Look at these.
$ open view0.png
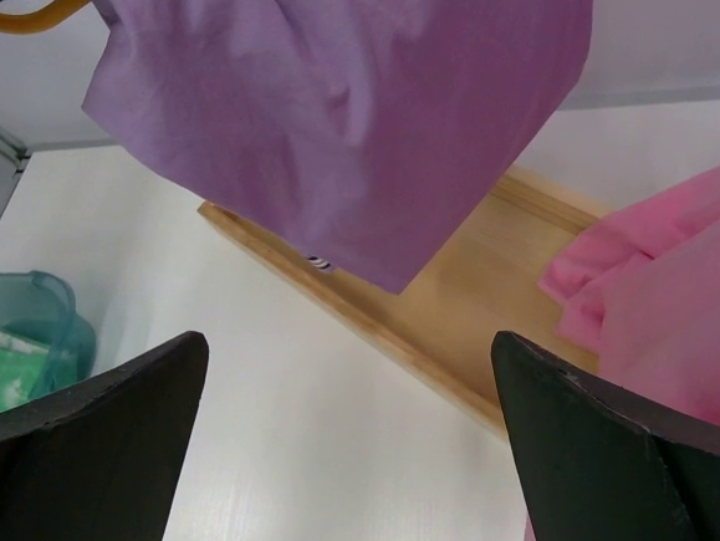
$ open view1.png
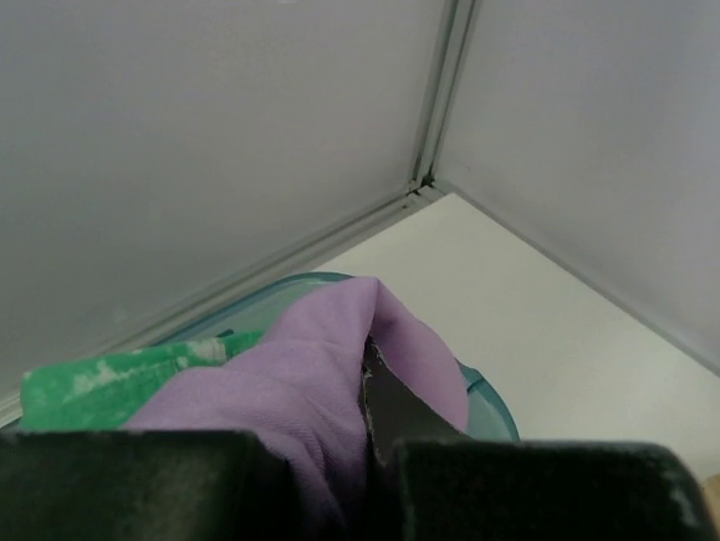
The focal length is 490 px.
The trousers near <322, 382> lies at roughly 9 cm from the camera.
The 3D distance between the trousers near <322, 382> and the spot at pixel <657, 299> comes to 57 cm.
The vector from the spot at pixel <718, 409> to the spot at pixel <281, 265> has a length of 49 cm.
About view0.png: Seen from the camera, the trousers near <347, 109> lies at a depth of 23 cm.
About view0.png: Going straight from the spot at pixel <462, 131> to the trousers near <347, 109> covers 8 cm.
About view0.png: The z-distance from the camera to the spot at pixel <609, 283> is 42 cm.
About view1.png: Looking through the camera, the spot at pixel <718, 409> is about 48 cm away.
